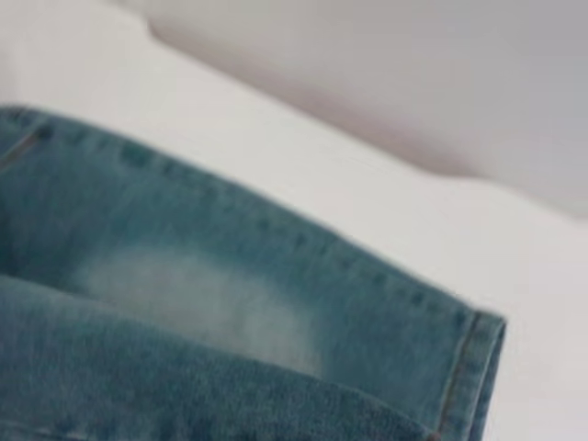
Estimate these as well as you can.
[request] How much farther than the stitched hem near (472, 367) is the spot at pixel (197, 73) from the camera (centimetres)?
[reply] 18.1 cm
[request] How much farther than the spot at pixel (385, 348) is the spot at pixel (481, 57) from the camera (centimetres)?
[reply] 6.4 cm
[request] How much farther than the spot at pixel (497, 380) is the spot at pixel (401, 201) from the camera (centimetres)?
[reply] 8.9 cm
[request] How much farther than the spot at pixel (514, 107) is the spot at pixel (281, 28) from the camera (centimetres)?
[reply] 8.8 cm
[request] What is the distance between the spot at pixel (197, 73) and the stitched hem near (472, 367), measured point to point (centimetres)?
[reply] 34.5 cm
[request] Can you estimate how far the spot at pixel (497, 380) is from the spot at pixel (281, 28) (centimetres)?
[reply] 33.7 cm
